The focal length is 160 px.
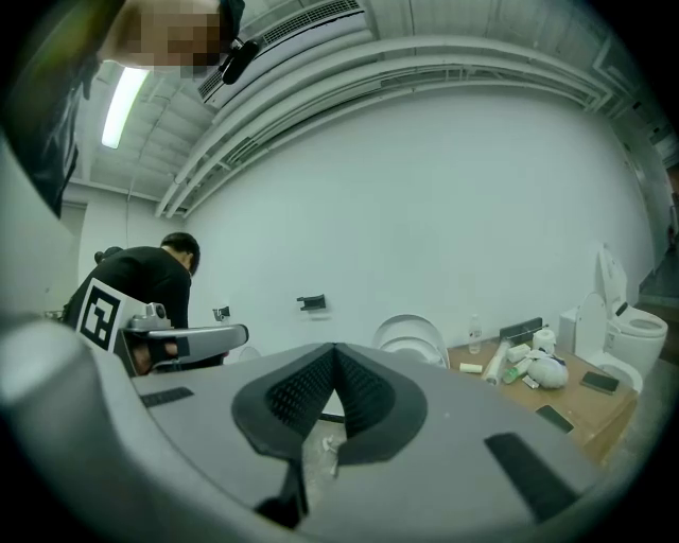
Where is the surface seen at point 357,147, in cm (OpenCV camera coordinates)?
(16.8, -91.2, 106.7)

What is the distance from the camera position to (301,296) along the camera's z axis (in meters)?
1.179

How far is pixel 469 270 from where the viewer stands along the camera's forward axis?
2.588ft

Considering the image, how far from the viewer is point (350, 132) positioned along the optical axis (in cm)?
109.4

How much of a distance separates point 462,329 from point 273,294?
138.9 centimetres

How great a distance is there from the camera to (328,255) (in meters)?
1.114

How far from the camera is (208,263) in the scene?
66.65 inches

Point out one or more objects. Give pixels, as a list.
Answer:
- raised lid (590,322)

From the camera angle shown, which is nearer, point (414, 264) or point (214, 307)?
point (414, 264)

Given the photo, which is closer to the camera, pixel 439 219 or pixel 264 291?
pixel 439 219

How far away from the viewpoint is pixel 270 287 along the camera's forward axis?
1.295 meters

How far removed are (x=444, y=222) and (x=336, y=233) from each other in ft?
2.296

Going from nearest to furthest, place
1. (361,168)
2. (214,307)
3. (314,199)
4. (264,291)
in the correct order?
(361,168) → (314,199) → (264,291) → (214,307)

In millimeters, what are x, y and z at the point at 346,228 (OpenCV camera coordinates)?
(76, -256, 1074)

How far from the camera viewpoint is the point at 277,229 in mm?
1288

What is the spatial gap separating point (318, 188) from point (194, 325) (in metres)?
2.564

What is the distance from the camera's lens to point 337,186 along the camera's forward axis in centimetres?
110.8

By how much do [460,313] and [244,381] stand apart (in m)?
1.112
